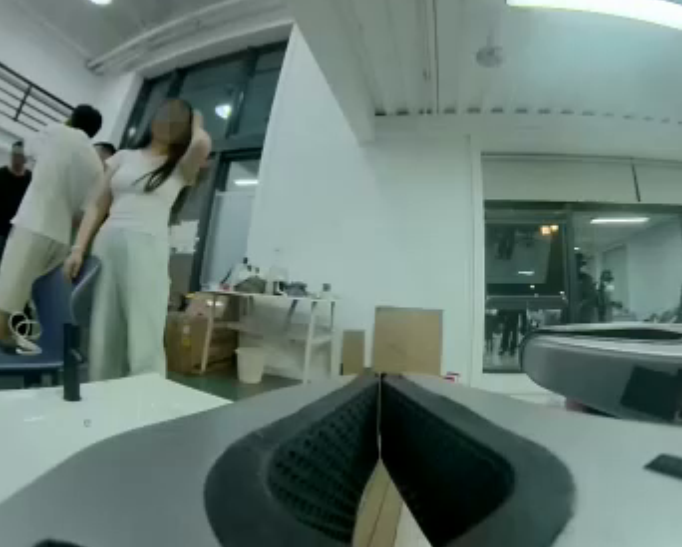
With point (395, 104) set to zero depth, point (150, 74) sits at 1.76 meters.
Point (202, 92) has a depth from the camera of 4.04 meters.
Point (527, 46) sits 1.52 meters from the camera.
